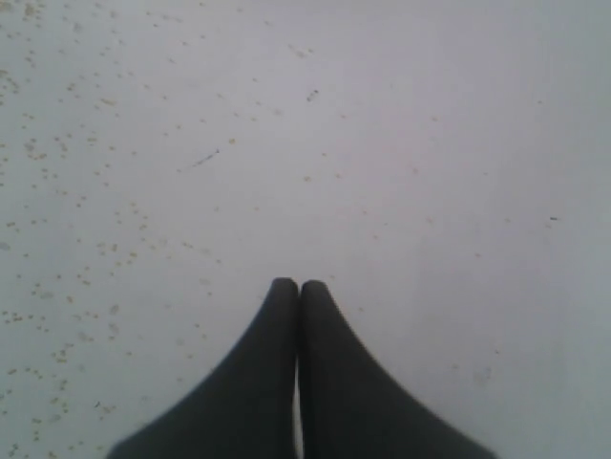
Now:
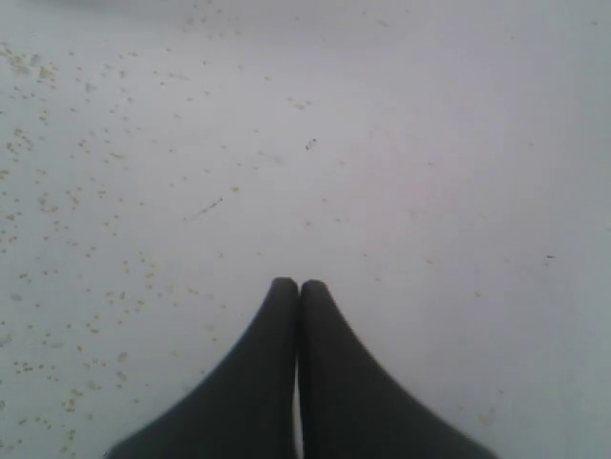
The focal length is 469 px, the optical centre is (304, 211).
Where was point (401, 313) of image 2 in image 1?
[399, 272]
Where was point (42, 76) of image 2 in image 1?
[28, 14]
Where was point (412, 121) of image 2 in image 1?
[419, 75]
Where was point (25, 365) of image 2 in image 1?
[14, 315]
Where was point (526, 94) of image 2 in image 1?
[539, 49]
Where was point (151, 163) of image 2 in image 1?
[144, 110]
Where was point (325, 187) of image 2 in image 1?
[325, 142]
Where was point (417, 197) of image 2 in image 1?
[421, 154]
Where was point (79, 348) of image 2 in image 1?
[70, 299]
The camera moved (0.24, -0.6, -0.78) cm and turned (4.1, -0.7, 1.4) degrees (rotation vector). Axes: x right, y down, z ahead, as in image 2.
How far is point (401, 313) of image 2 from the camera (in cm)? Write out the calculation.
Same point in image 1: (399, 272)
Lens distortion: small
Without the rotation = (399, 272) rotated by (-4.1, 0.7, -1.4) degrees = (408, 304)
Disparity in y = 304 - 313 = -9 px, too small to triangulate
Depth by eye ~ 24.5 cm
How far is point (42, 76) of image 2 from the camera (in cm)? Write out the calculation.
Same point in image 1: (28, 14)
Lens distortion: small
Without the rotation = (28, 14) rotated by (-4.1, 0.7, -1.4) degrees = (39, 60)
Disparity in y = 60 - 76 = -16 px
Pixels from centre = 60 - 211 = -151 px
Depth = (focal length * move down - pixels from centre * move ahead) / disparity = (469 * (-0.6) - (-151) * (-0.78)) / (-16) = (-281.4 - 117.78) / (-16) = -399.18 / (-16) = 24.9 cm
